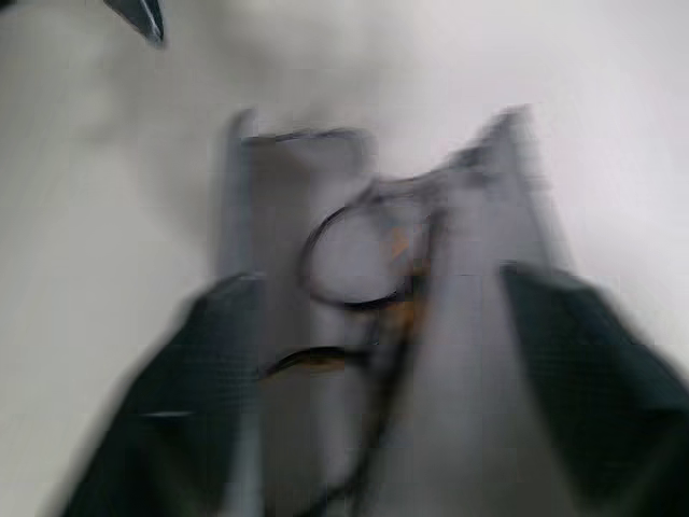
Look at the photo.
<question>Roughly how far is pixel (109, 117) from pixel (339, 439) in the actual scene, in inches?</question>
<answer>About 6.6 inches.</answer>
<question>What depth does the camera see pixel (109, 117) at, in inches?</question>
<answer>About 7.5 inches.</answer>
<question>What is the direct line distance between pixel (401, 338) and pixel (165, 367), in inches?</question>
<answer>About 4.3 inches.</answer>
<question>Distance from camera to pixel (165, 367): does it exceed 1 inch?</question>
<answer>Yep.</answer>
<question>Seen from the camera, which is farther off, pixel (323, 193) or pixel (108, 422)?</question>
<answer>Pixel (323, 193).</answer>
